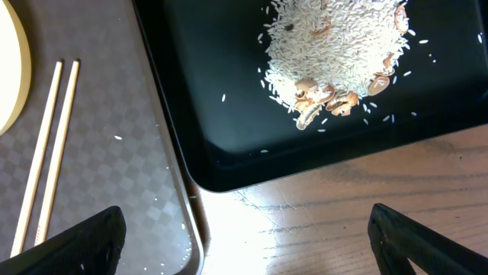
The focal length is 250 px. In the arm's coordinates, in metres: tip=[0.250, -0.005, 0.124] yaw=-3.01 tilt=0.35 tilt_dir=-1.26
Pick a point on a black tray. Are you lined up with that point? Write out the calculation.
Black tray: at (206, 53)
Going straight down, the gripper lands at: (251, 161)
Error right in the image: about -0.042 m
Error up in the image: about 0.097 m
Image right, in the arm's axes = (cos(yaw), sin(yaw)) = (cos(-3.01), sin(-3.01)) = (-0.991, -0.131)
Image up, in the arm's axes = (-sin(yaw), cos(yaw)) = (0.131, -0.991)
Move = error right * image right + error up * image up = -0.042 * (-0.991, -0.131) + 0.097 * (0.131, -0.991) = (0.054, -0.091) m
Target = tip + move = (0.250, -0.005) + (0.054, -0.091) = (0.304, -0.096) m
Distance to move = sqrt(0.054^2 + (-0.091)^2) = 0.106 m
Lined up (within 0.02 m)? 0.106 >= 0.02, so no
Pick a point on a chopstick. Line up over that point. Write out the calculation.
Chopstick: at (33, 180)
Going straight down, the gripper lands at: (251, 161)
Error right in the image: about -0.220 m
Error up in the image: about -0.025 m
Image right, in the arm's axes = (cos(yaw), sin(yaw)) = (cos(-3.01), sin(-3.01)) = (-0.991, -0.131)
Image up, in the arm's axes = (-sin(yaw), cos(yaw)) = (0.131, -0.991)
Move = error right * image right + error up * image up = -0.220 * (-0.991, -0.131) + (-0.025) * (0.131, -0.991) = (0.215, 0.054) m
Target = tip + move = (0.250, -0.005) + (0.215, 0.054) = (0.465, 0.049) m
Distance to move = sqrt(0.215^2 + 0.054^2) = 0.222 m
Lined up already (within 0.02 m)? 0.222 >= 0.02, so no
